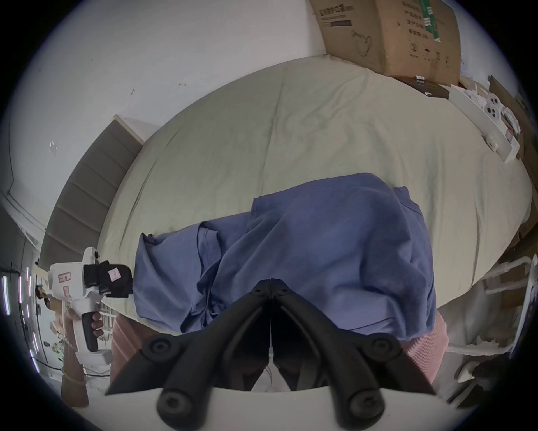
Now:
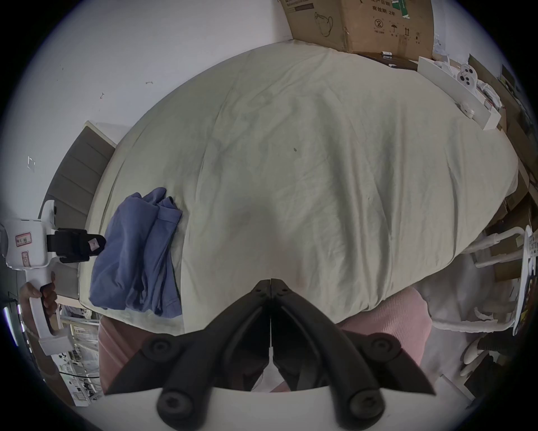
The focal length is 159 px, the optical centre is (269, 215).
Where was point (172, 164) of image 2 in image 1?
[221, 175]
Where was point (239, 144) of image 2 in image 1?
[301, 166]
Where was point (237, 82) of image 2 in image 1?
[282, 96]
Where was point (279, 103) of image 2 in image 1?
[334, 128]
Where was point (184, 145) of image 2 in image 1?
[234, 156]
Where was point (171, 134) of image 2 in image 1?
[214, 142]
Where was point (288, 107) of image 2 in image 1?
[344, 134]
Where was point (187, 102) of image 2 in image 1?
[228, 110]
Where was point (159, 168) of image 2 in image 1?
[204, 176]
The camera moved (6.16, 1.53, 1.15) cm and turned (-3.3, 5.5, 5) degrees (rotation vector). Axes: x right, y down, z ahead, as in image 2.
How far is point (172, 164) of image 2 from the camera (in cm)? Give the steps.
Match in image 1: (221, 175)
Lens distortion: too large to triangulate
Estimated depth ≈ 25.8 cm
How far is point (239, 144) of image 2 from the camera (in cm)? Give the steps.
Match in image 1: (301, 166)
Lens distortion: too large to triangulate
Estimated depth ≈ 21.5 cm
